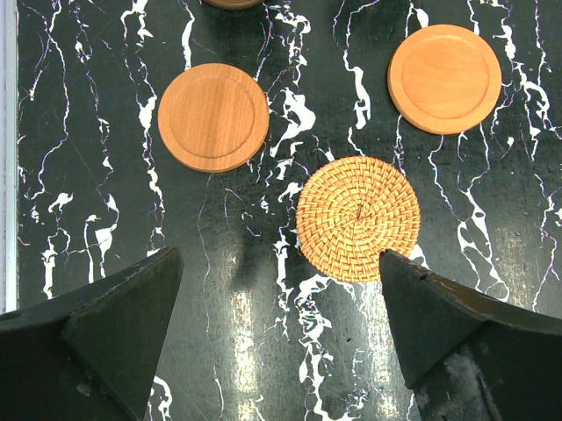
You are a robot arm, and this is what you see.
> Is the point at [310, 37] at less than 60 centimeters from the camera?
Yes
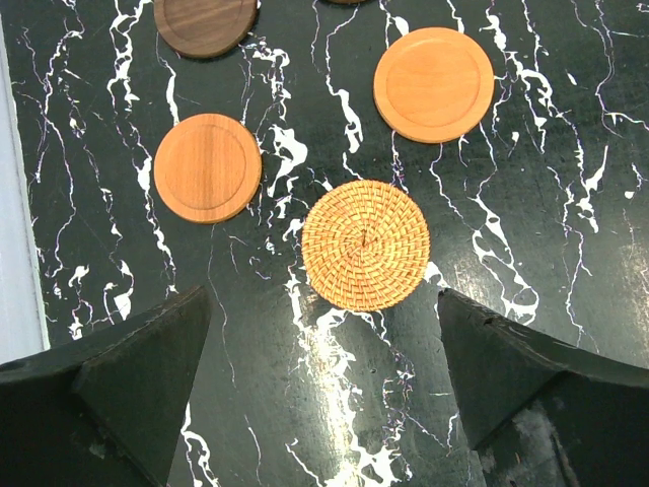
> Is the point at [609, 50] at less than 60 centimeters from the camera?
Yes
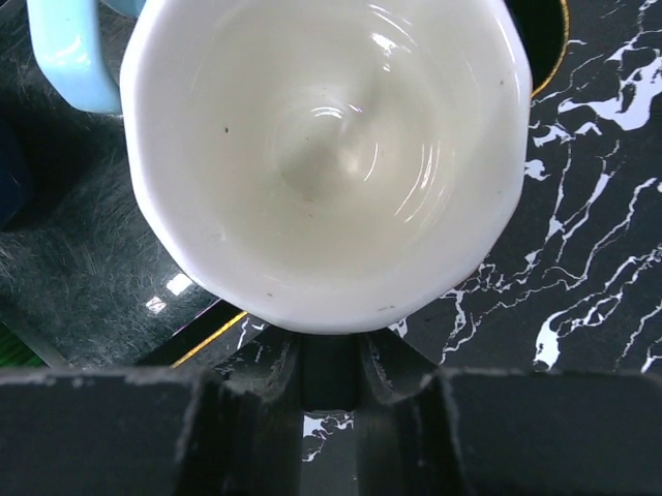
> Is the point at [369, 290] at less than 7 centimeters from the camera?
No
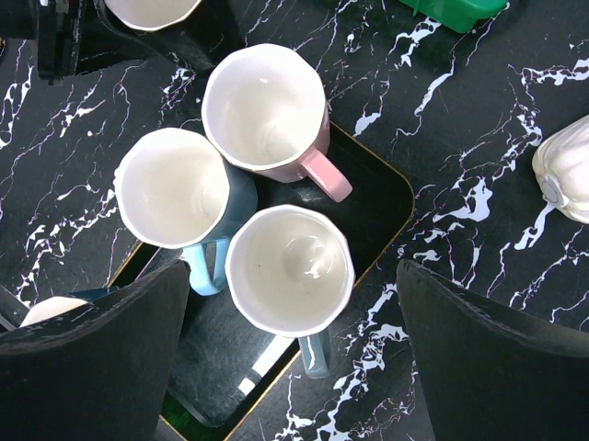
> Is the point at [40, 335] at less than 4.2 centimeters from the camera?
No
